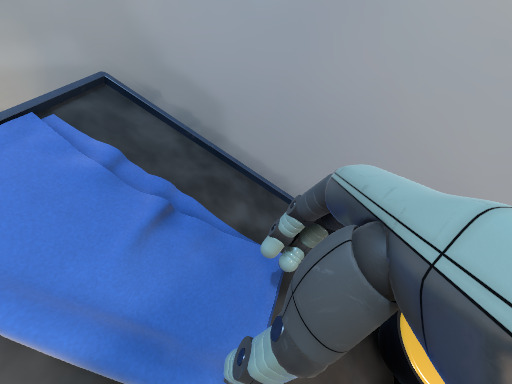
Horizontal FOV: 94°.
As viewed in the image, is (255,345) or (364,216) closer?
(364,216)

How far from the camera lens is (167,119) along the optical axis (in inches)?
12.99

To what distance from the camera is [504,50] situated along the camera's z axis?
0.23 meters

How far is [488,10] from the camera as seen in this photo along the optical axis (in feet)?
0.70

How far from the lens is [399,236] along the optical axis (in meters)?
0.07

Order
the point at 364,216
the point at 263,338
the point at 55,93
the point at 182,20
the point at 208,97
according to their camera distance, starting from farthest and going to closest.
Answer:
the point at 208,97 → the point at 182,20 → the point at 55,93 → the point at 263,338 → the point at 364,216

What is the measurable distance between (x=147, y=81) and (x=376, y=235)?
1.254ft

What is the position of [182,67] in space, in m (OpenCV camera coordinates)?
(-0.100, -0.170, 0.325)

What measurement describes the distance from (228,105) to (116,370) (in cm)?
31.1

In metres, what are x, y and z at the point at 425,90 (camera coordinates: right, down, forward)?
(0.190, -0.114, 0.267)

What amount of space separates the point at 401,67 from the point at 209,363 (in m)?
0.34

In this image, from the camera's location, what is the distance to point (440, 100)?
0.27 meters

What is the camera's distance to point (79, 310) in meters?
0.17

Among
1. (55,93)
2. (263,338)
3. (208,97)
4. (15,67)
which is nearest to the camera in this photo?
(263,338)

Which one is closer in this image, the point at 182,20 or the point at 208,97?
the point at 182,20

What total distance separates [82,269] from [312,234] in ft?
0.62

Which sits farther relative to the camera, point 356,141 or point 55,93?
point 356,141

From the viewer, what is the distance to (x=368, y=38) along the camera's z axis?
0.25 m

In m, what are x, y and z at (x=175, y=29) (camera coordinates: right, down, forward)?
(-0.100, -0.201, 0.296)

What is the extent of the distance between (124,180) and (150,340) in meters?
0.15

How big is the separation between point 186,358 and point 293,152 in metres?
0.28

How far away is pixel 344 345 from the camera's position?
0.296ft

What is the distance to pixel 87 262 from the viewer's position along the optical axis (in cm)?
19.3
